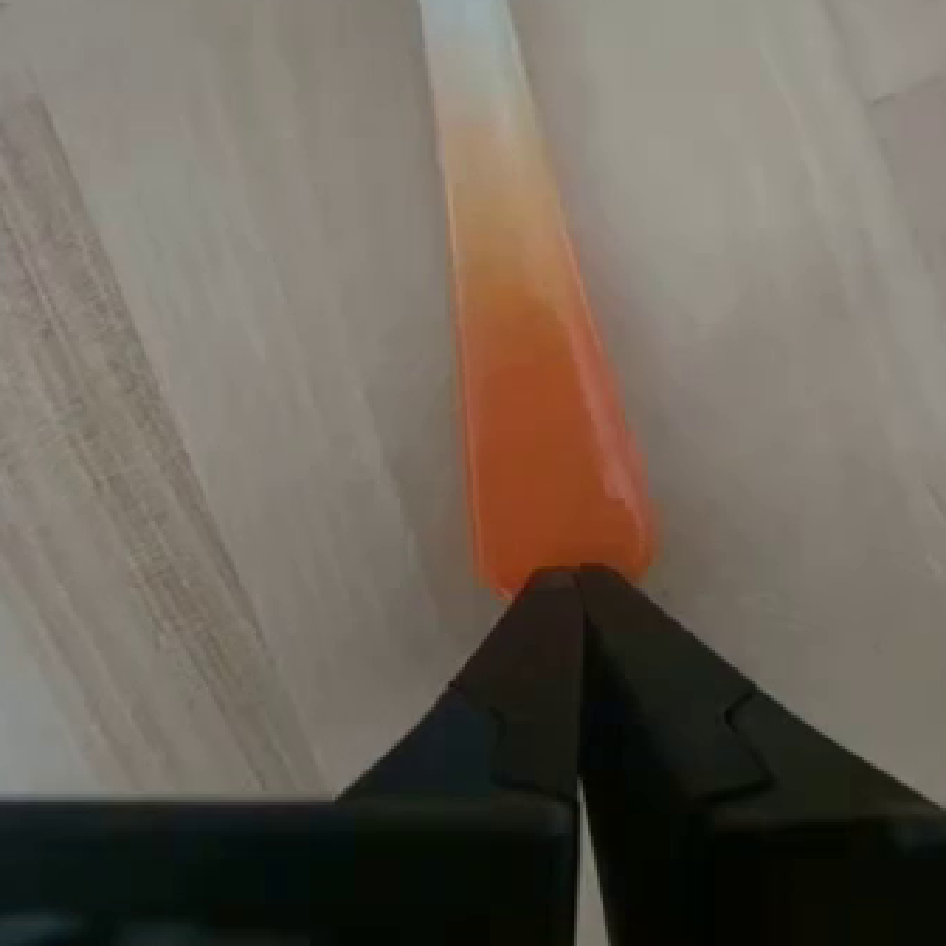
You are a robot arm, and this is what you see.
Need the left-right offset of the orange handle at (561, 516) wrt the fingertips. I need it in millimeters.
Left: 3 millimetres
How much up-down offset separates the orange handle at (561, 516) from the TCP's approach line in the tool frame in millimeters?
Up: 17 millimetres
